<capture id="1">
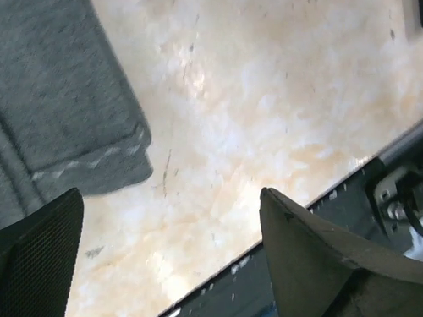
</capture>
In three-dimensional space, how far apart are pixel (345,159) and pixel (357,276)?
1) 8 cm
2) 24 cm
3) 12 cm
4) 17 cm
2
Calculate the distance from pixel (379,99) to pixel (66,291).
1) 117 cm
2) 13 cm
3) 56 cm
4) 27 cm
4
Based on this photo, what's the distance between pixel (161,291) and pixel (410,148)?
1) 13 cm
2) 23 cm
2
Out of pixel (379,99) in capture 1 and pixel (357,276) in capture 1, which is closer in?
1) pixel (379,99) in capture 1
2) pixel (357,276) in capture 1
2
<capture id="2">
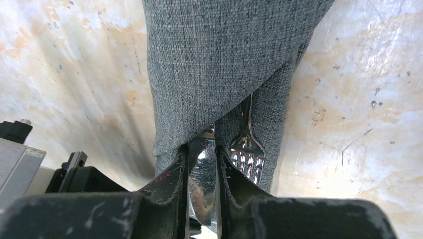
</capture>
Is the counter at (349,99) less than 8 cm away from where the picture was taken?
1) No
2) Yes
1
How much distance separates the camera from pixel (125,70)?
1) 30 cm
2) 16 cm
2
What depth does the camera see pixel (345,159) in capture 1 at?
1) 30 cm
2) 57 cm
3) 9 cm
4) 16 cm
1
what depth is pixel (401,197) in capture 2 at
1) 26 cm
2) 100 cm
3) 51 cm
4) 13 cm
4
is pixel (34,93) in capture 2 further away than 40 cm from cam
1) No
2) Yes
1
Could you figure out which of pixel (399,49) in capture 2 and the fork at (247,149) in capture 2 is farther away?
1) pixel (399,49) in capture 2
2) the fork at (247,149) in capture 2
2
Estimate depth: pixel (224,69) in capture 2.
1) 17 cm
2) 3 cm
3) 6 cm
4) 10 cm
4
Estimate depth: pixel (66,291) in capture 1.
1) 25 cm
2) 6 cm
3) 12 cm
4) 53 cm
3
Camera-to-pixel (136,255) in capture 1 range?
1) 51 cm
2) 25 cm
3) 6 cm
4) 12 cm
2
